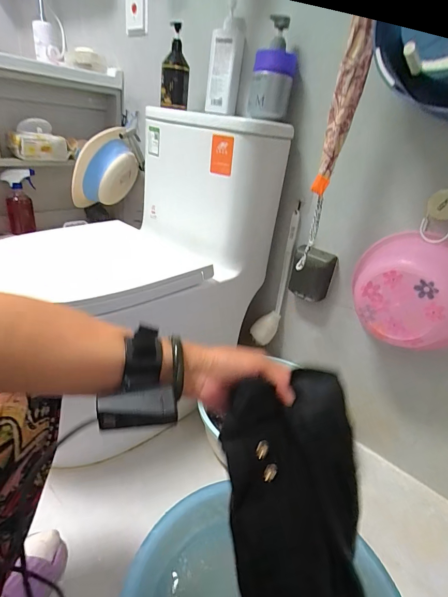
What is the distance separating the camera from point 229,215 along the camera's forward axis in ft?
3.017

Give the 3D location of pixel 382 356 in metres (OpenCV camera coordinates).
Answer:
(0.420, 0.153, 0.908)

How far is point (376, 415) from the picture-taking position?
933 mm

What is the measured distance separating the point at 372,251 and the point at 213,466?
0.580 metres

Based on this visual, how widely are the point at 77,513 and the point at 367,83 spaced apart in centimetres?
99.1

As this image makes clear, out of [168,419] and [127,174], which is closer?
[168,419]

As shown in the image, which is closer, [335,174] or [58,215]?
[335,174]

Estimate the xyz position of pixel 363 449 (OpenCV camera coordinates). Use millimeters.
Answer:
(373, 402, 914)

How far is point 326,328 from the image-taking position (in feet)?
3.155

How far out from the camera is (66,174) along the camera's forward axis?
1.120 m

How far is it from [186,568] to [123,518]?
0.616 ft

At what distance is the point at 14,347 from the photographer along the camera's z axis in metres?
0.290

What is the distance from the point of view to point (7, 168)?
1042mm

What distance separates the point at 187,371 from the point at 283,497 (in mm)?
164

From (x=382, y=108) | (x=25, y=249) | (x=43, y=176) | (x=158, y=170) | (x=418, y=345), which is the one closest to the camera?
(x=382, y=108)

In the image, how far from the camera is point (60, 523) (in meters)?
0.683

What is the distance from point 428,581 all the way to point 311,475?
582 mm

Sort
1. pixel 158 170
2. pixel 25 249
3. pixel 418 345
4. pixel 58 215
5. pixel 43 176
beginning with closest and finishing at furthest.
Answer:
pixel 418 345 < pixel 25 249 < pixel 158 170 < pixel 43 176 < pixel 58 215

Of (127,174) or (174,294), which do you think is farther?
(127,174)

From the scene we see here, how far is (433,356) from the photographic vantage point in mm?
821

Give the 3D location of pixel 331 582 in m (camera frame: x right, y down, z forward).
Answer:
(0.111, 0.295, 0.356)

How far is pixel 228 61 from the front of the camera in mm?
842

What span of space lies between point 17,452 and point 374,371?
33.25 inches
